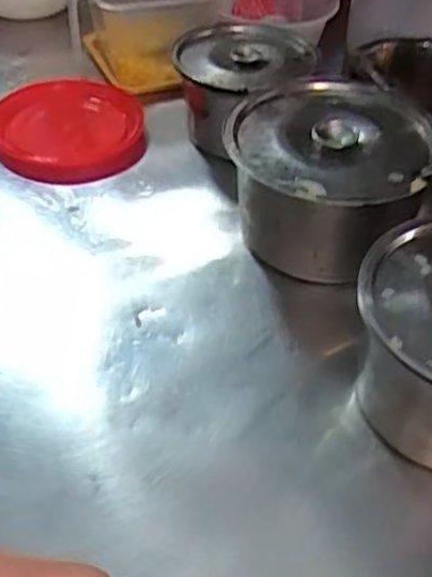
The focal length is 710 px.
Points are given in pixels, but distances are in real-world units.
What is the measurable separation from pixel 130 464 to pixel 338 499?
159 mm

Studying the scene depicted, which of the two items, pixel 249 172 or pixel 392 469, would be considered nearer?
pixel 392 469

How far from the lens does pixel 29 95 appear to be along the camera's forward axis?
946mm

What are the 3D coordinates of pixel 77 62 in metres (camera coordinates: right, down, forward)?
(-0.184, -0.301, 1.045)

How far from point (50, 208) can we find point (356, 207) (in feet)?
1.103

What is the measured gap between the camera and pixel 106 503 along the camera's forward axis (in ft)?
1.673

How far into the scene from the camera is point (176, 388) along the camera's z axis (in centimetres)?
58.1

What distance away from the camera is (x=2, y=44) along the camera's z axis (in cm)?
114.9

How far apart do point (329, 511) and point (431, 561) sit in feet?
0.272

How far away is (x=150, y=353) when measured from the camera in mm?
619

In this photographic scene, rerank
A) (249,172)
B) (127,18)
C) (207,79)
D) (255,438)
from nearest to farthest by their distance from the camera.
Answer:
(255,438), (249,172), (207,79), (127,18)

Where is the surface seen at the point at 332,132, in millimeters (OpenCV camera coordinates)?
(105, -138, 654)

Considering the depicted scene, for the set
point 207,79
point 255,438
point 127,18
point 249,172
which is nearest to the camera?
point 255,438

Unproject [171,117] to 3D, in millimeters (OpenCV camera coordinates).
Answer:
(-53, -213, 951)

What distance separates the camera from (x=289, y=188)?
612 millimetres

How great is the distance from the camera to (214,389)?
22.64 inches

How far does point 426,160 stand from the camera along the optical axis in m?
0.622

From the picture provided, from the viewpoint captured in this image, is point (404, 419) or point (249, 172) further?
point (249, 172)

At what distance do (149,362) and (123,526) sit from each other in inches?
6.11

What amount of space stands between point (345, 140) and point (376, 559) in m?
0.363

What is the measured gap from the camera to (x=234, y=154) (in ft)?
2.132
